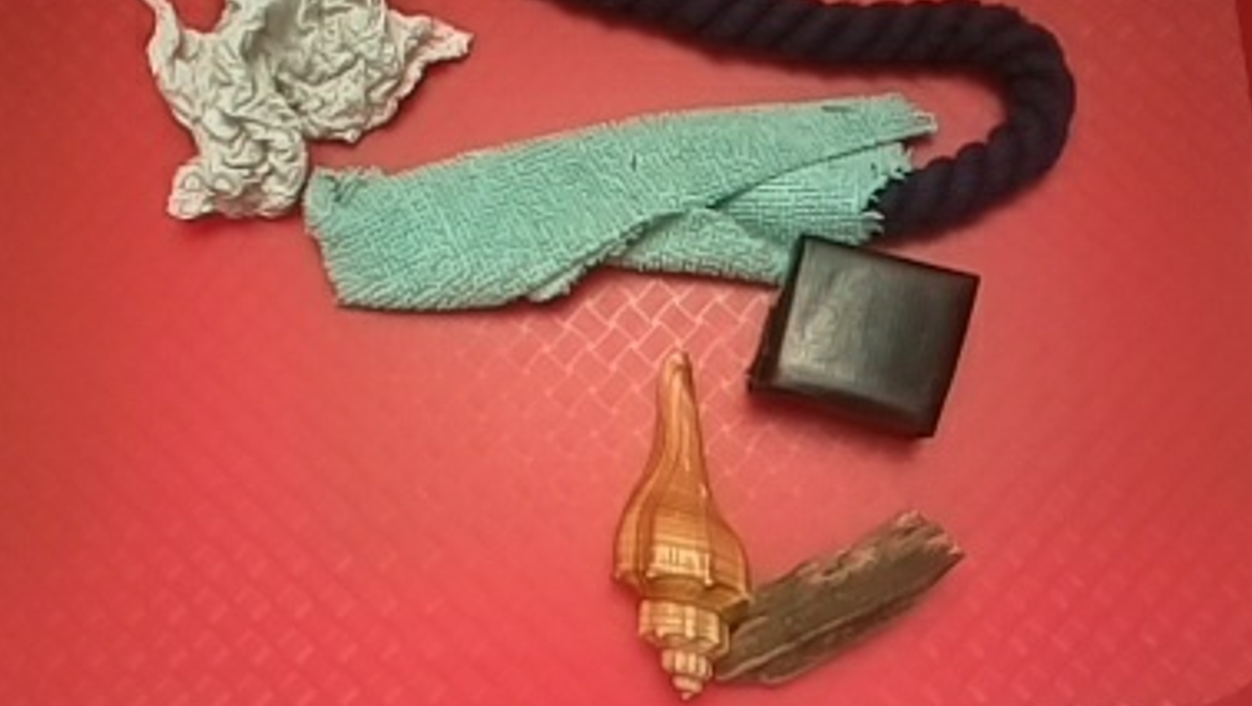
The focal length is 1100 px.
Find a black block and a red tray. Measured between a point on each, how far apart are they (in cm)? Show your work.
Black block: at (866, 336), depth ≈ 26.7 cm
Red tray: at (41, 594), depth ≈ 29.0 cm
Difference in the image plane ≈ 22.6 cm
Depth difference = 29.0 - 26.7 = 2.3 cm
Total distance = √(difference in the image plane² + depth difference²) = √(22.6² + 2.3²) = 22.7 cm
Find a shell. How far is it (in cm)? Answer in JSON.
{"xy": [683, 531], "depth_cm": 26.6}
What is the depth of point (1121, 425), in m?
0.287
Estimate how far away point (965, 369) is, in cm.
28.9
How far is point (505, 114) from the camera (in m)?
0.296
